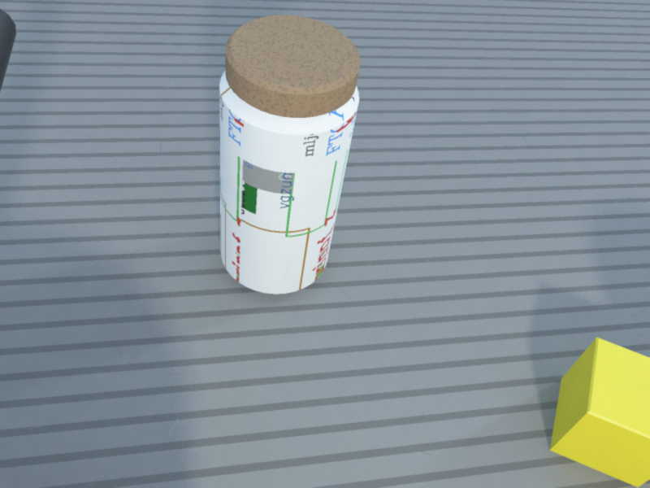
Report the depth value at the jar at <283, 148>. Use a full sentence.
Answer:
The range from the camera to the jar at <283, 148> is 25.9 cm.
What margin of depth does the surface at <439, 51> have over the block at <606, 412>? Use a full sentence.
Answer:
Depth-wise, the surface at <439, 51> exceeds the block at <606, 412> by 25.1 cm.
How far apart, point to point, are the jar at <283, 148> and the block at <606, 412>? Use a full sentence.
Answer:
The segment joining the jar at <283, 148> and the block at <606, 412> has a length of 18.0 cm.
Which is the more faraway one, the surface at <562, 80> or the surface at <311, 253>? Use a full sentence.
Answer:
Between the surface at <311, 253> and the surface at <562, 80>, the one that lies farther from the camera is the surface at <562, 80>.
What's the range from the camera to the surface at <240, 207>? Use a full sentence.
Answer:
The estimated depth of the surface at <240, 207> from the camera is 29.5 cm.
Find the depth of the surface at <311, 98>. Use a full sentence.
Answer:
Relative to the camera, the surface at <311, 98> sits at a depth of 24.4 cm.
